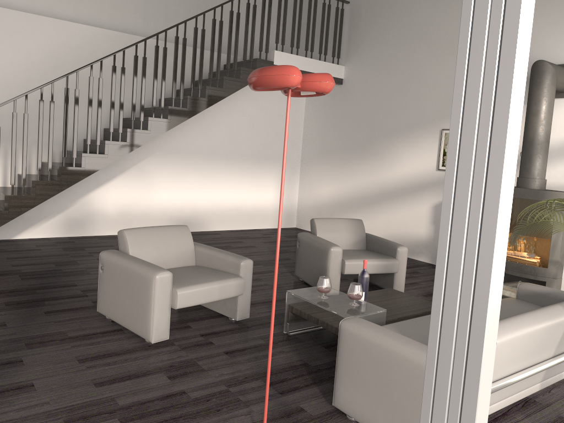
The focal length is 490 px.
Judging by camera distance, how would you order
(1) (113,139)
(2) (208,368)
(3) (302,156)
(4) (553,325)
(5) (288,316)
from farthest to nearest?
(3) (302,156)
(1) (113,139)
(5) (288,316)
(2) (208,368)
(4) (553,325)

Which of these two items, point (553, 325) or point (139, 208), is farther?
point (139, 208)

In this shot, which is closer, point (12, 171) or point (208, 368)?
point (208, 368)

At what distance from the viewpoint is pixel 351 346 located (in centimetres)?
261

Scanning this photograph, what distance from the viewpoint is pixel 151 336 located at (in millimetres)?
3412

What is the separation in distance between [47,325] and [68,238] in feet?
11.3

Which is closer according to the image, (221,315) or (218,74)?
(221,315)

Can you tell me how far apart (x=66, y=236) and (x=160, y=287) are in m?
4.23

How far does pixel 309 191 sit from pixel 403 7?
3.56 metres

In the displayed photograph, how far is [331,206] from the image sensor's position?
8.71 metres

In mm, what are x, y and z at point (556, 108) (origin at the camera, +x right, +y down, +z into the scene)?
(3187, -980, 5666)

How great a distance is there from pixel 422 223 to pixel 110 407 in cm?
546

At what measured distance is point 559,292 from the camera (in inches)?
144

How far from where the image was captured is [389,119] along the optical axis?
7.66 meters

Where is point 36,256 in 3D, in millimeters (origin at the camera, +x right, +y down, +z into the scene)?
(-2888, 751, 5744)

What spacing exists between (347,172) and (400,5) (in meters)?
2.77

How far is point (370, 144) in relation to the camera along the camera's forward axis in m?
7.97

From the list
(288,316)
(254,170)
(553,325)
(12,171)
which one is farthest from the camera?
(254,170)

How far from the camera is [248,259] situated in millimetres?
4008

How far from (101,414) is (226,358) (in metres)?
0.97

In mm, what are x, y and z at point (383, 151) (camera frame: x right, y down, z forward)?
(1613, -657, 7748)

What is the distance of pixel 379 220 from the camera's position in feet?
25.6

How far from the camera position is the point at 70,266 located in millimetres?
5415
